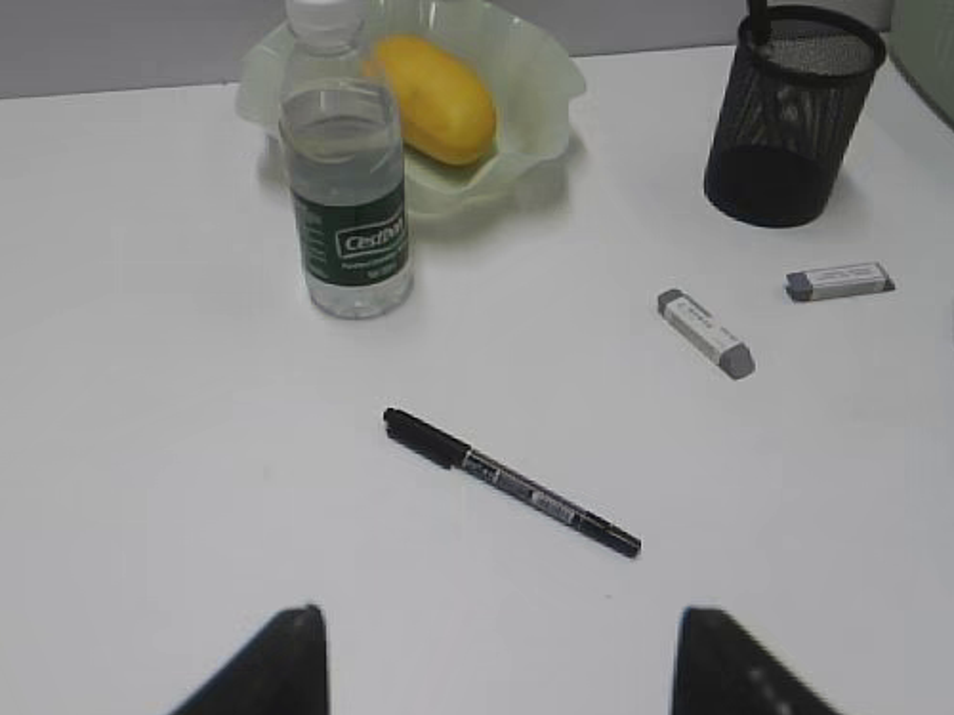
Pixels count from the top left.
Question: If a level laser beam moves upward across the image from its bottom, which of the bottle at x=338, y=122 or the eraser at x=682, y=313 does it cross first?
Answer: The eraser.

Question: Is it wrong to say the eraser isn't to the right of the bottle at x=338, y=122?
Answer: Yes.

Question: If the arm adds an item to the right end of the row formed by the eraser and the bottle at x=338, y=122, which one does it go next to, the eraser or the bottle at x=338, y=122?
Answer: The eraser.

